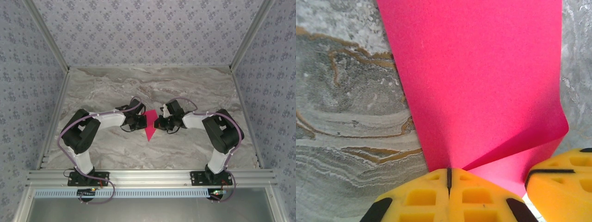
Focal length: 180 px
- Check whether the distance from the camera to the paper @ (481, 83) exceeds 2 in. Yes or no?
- yes
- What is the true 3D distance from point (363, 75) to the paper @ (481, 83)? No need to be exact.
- 2 in
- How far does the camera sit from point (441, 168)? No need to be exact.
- 4 in
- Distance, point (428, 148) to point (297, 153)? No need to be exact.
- 2 in
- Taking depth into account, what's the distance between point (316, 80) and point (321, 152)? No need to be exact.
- 1 in
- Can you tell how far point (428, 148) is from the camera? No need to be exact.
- 3 in
